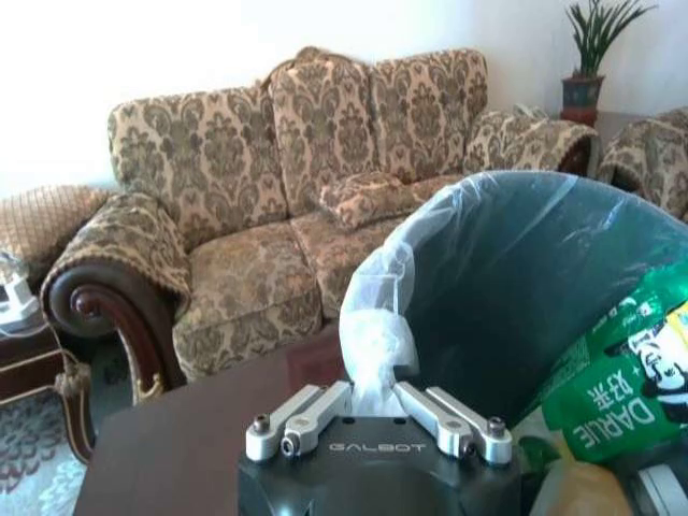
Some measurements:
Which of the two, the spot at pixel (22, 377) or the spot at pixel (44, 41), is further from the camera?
The spot at pixel (44, 41)
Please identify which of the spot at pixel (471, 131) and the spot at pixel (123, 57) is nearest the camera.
The spot at pixel (123, 57)
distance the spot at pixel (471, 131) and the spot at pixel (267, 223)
1.27 metres
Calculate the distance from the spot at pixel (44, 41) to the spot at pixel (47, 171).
0.45 metres
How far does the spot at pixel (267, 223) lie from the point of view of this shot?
1.79 metres
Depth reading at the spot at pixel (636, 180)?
1.48 metres
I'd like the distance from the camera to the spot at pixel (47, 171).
1.73 metres
